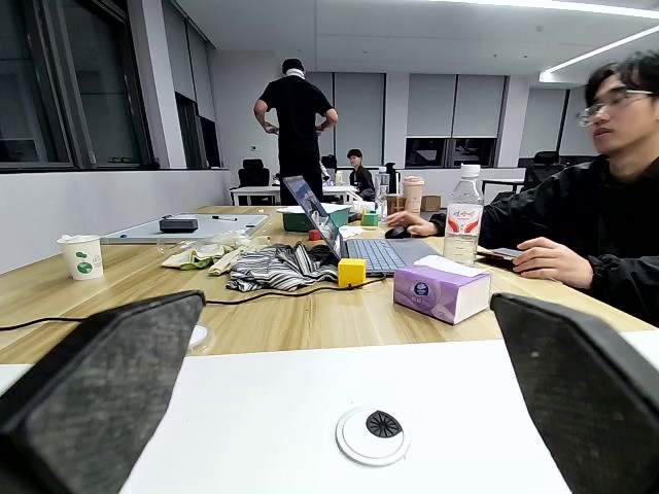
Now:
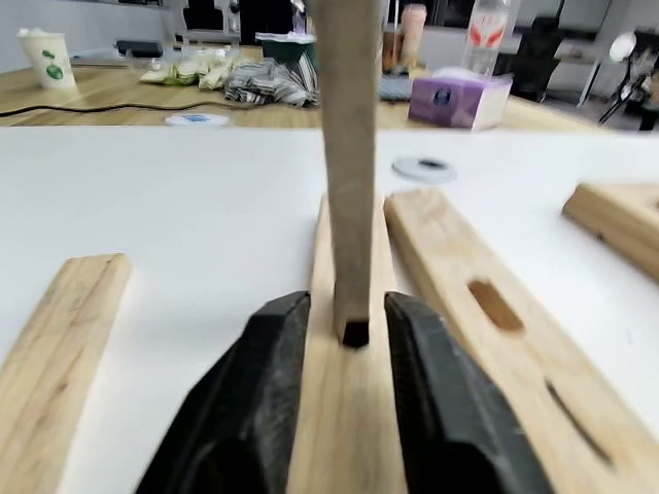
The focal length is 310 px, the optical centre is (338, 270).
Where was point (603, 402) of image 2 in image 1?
out of view
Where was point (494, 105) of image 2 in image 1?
[475, 299]
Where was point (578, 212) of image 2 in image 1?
out of view
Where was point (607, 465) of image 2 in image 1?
out of view
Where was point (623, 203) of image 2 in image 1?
out of view
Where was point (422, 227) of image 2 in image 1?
out of view
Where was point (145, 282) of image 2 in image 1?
out of view
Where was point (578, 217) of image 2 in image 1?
out of view
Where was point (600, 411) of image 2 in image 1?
out of view
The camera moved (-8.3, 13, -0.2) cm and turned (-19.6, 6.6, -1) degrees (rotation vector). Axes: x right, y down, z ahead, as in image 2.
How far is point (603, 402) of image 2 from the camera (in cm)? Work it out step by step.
Same point in image 1: out of view, so can't triangulate
Estimated depth ~ 9.3 cm
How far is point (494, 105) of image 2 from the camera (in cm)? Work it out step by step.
Same point in image 1: (475, 299)
Lens distortion: small
Without the rotation = (475, 299) rotated by (19.6, -6.6, 1) degrees = (437, 194)
Disparity in y = 194 - 105 = 89 px
Pixels from centre = 194 - 270 = -76 px
Depth = (focal length * move down - pixels from centre * move ahead) / disparity = (310 * 13 - (-76) * (-0.2)) / 89 = (4030 - 15.2) / 89 = 4014.8 / 89 = 45.1 cm
